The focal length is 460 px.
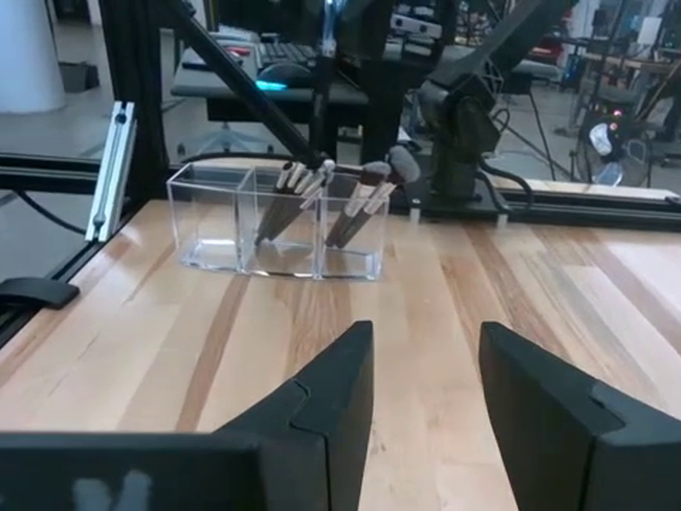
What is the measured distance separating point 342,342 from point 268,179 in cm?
32.7

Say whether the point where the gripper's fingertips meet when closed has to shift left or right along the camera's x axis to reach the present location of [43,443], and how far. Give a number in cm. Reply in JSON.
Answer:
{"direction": "left", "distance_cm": 4.4}

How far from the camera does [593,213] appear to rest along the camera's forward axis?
55.4cm

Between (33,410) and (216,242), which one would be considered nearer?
(33,410)

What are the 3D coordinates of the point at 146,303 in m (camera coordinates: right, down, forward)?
(-0.148, 0.037, 0.369)

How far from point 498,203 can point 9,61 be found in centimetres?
401.7

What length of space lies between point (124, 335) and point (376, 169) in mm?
216

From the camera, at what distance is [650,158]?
10.038 ft

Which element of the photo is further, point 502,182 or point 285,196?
point 502,182

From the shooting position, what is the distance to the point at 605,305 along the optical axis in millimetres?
396

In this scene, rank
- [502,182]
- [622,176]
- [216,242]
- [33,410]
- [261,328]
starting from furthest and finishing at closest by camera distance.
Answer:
[622,176] > [502,182] > [216,242] > [261,328] > [33,410]

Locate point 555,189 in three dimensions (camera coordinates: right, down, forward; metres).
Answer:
(0.317, -0.097, 0.654)

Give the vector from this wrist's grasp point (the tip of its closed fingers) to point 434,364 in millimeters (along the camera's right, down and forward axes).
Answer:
(46, 57, 213)

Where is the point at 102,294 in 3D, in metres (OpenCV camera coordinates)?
(-0.184, 0.030, 0.375)

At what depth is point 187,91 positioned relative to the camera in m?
0.810

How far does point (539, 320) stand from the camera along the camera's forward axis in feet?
1.225

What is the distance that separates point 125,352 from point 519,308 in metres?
0.306

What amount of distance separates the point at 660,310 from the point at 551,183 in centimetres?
32.5

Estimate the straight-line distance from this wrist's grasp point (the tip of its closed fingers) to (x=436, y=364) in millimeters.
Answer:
226

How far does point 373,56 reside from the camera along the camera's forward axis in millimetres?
363

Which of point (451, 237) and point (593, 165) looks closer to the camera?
point (451, 237)

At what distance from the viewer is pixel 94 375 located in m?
0.299

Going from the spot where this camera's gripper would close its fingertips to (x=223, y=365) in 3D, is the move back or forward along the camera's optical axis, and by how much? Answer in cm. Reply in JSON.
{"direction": "forward", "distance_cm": 20.4}

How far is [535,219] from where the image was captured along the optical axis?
0.551 metres

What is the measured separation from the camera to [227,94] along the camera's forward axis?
0.825 meters

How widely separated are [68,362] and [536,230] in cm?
47.4

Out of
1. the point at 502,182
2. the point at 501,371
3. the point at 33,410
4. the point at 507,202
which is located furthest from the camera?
the point at 502,182
